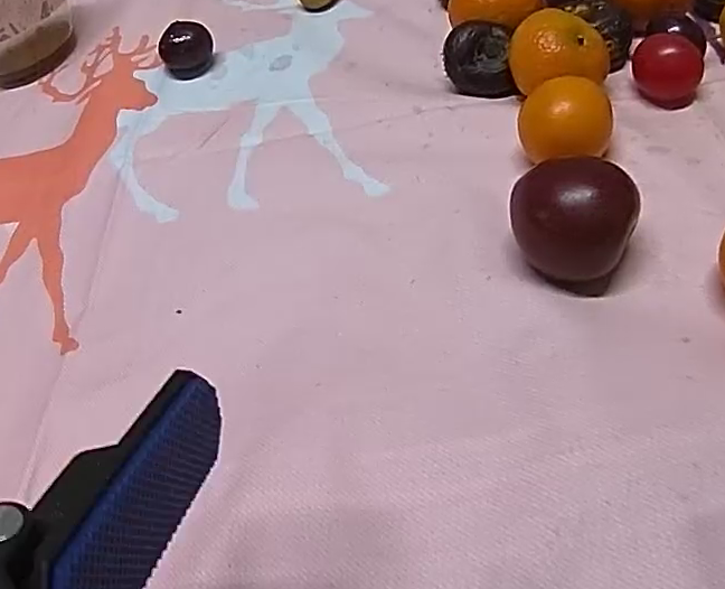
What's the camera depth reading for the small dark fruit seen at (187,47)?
Somewhere near 33.4 centimeters.
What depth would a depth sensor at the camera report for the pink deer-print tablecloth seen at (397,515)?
Maybe 17.1 centimeters.
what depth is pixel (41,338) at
Its depth is about 23.9 centimeters.
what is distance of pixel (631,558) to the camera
14.7 centimeters.
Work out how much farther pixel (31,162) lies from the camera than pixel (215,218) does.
I'd say 5.4 centimeters.
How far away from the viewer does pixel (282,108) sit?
Looks like 31.0 centimeters.
